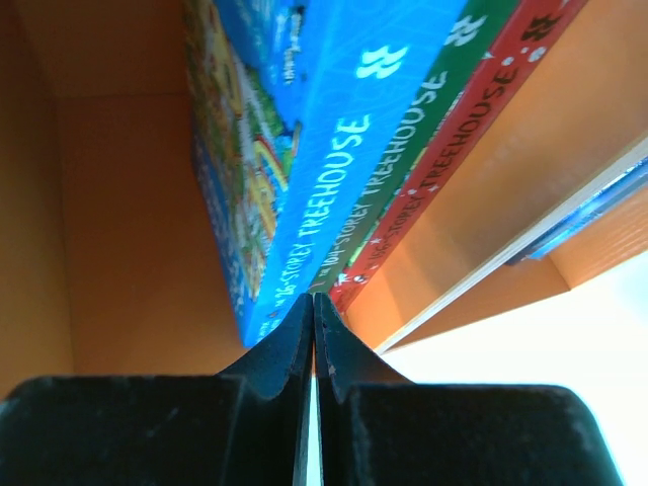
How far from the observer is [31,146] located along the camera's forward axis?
0.202 metres

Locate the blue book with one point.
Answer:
[344, 143]

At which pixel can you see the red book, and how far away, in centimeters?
(476, 112), 10.4 centimeters

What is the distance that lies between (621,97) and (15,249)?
0.206m

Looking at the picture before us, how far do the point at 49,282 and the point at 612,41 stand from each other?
22.5 centimetres

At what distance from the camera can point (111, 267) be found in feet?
0.717

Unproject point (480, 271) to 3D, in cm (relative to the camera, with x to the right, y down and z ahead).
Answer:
(5.2, 0.9, 13.2)

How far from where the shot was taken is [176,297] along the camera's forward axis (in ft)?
0.723

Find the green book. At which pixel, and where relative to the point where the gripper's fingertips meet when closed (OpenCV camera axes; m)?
(435,107), offset (0.031, -0.054, -0.052)

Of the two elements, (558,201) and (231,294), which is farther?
(231,294)

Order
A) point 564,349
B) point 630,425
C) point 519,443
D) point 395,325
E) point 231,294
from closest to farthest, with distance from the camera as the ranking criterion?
point 519,443
point 395,325
point 231,294
point 630,425
point 564,349

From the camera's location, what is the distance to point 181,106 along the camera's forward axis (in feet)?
0.936

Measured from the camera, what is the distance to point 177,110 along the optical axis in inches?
11.15

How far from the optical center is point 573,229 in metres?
0.258

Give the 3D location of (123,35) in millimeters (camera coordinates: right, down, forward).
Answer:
(-123, -129, 241)

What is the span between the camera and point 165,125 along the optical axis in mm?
274

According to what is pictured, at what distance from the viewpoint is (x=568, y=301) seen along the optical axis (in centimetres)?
31.0

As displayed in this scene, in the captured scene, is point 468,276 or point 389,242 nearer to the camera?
point 468,276

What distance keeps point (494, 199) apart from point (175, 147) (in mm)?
220
